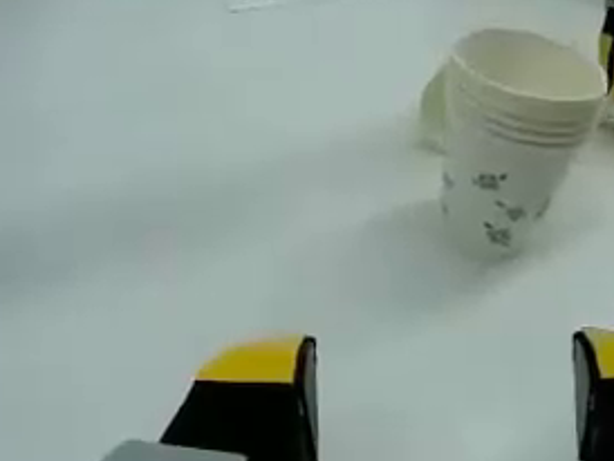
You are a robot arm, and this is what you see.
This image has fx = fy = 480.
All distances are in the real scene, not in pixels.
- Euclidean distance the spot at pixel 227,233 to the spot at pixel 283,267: 0.04 metres
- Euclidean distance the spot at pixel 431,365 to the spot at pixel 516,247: 0.08 metres
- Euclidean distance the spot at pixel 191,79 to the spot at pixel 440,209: 0.24 metres
